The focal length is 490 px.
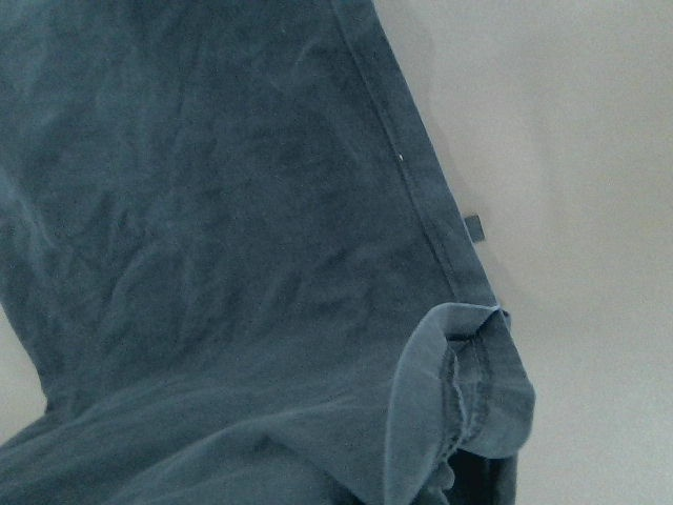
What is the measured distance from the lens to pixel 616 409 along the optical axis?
0.974ft

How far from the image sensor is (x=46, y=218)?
34.5 centimetres

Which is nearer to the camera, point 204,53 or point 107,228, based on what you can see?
point 204,53

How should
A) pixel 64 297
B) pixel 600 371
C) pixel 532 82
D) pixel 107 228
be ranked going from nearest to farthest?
pixel 532 82
pixel 600 371
pixel 107 228
pixel 64 297

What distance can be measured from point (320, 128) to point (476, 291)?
0.442 ft

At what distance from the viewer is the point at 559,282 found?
11.37 inches

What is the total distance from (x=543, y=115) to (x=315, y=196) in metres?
0.137

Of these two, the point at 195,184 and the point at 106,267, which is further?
the point at 106,267

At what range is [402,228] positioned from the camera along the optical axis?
28.8 centimetres

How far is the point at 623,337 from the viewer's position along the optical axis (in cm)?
28.7

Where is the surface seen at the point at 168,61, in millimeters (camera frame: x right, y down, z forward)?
(-106, -119, 305)

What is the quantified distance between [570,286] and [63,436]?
0.351 meters

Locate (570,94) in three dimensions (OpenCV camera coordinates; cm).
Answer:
(12.7, -8.6, 26.6)

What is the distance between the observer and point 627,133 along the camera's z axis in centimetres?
26.4

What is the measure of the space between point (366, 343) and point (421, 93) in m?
0.155

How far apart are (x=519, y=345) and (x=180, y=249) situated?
0.748 ft

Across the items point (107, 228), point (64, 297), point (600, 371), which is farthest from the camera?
point (64, 297)

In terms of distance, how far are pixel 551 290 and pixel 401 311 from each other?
90 millimetres

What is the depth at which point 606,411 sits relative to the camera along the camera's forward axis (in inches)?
11.76

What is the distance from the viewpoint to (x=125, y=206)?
1.082 feet

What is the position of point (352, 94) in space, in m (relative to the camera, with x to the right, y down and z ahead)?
(0.009, -0.093, 0.289)

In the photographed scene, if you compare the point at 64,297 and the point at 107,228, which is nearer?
the point at 107,228

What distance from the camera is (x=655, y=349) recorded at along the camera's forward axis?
285 mm
